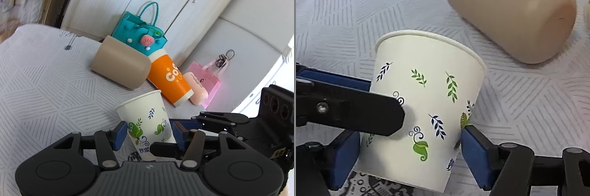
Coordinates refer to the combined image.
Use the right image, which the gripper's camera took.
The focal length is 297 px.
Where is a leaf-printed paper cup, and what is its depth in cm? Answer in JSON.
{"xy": [425, 107], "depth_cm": 13.2}
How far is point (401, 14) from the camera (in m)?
0.326
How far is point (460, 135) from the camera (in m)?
0.140
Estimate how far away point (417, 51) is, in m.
0.140
